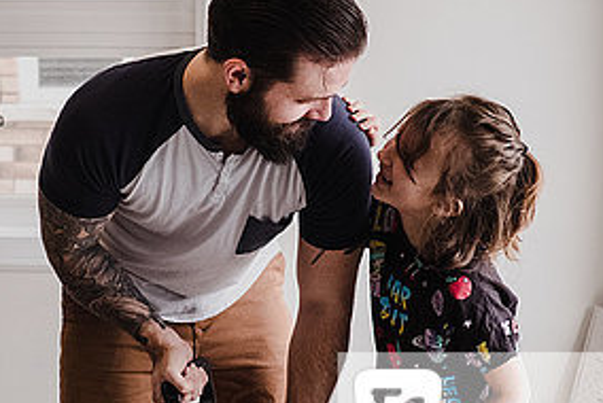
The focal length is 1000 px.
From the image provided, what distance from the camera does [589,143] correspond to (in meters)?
2.42

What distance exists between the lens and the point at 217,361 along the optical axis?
5.92 ft

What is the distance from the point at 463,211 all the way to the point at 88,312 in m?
0.66

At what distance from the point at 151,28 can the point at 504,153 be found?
3.63ft

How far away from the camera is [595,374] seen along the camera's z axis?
8.16ft

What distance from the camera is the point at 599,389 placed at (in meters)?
2.47

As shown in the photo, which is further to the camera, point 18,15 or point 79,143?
point 18,15

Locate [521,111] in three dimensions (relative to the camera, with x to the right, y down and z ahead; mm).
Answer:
(512, -212, 2398)

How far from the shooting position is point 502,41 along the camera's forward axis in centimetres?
236

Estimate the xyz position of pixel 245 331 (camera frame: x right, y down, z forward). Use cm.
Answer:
(-10, 24, 182)

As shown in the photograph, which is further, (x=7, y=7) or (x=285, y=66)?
(x=7, y=7)

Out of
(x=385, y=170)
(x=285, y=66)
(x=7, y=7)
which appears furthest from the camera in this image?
(x=7, y=7)

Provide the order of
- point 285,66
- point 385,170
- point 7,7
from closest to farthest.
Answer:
point 285,66 < point 385,170 < point 7,7

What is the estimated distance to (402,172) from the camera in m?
1.61

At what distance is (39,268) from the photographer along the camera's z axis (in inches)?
94.0

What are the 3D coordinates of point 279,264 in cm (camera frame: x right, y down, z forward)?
(-5, 12, 199)

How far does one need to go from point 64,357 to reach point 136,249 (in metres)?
0.24

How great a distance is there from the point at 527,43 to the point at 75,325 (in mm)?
1260

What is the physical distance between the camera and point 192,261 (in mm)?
1718

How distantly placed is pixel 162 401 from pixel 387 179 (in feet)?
1.66

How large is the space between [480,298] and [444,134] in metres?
0.27

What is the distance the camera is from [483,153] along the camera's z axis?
5.07 feet
